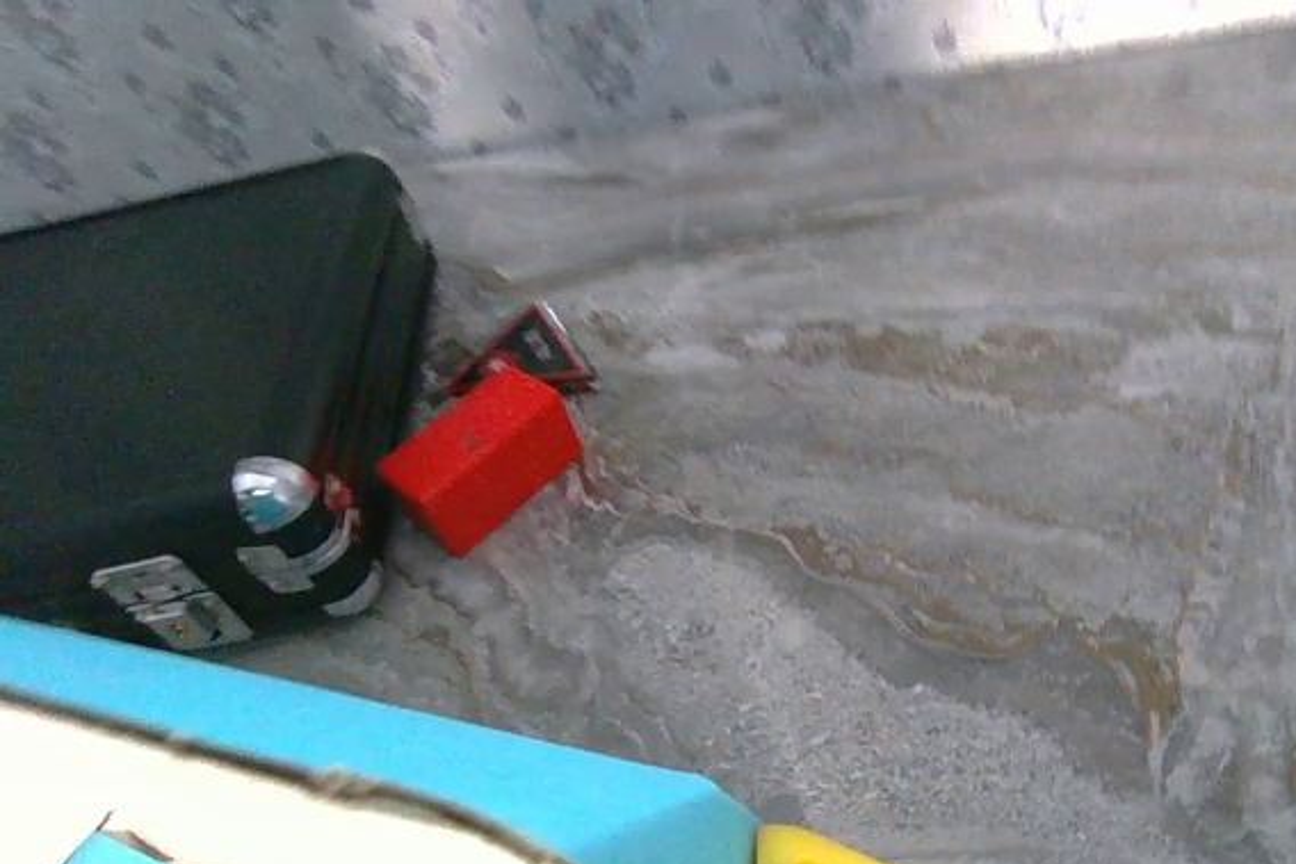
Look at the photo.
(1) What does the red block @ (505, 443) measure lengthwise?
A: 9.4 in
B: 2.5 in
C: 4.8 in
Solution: B
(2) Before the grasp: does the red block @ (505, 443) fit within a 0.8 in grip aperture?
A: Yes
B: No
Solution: B
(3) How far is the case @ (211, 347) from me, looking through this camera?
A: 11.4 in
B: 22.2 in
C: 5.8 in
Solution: A
